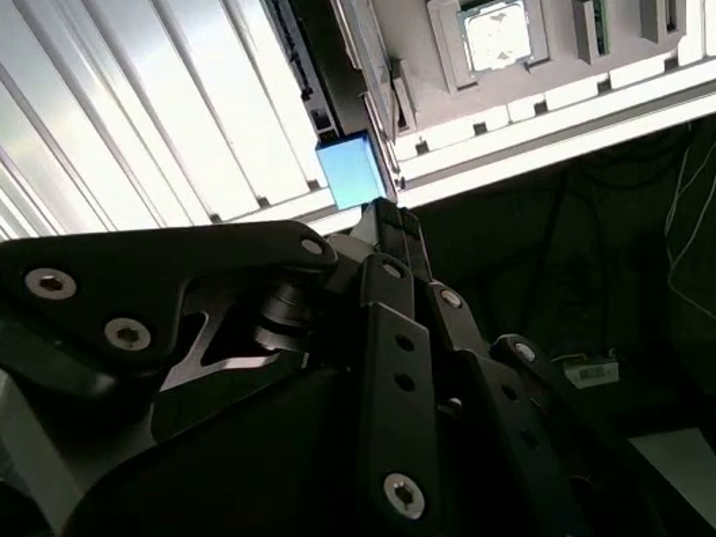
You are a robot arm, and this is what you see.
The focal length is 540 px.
Point (x=589, y=91) to point (x=371, y=77), how far?
a: 36.4 cm
b: 19.8 cm
Answer: b: 19.8 cm
Point (x=448, y=122) to point (x=585, y=332), how far?
a: 77.2 cm
b: 224.3 cm
c: 382.4 cm
d: 131.6 cm
Answer: d: 131.6 cm
Point (x=611, y=240) to point (x=513, y=139), how far?
a: 112.4 cm
b: 375.0 cm
c: 205.3 cm
Answer: a: 112.4 cm
How much more remote from the camera is point (x=585, y=332) than point (x=589, y=91)?
a: 116.1 cm
b: 252.0 cm
Answer: a: 116.1 cm
is the camera less than 20 cm away from point (x=513, y=139)
a: No
b: Yes
Answer: a: No
Estimate how far from the lens point (x=512, y=305) is.
a: 70.8 cm
b: 145.1 cm
Answer: b: 145.1 cm
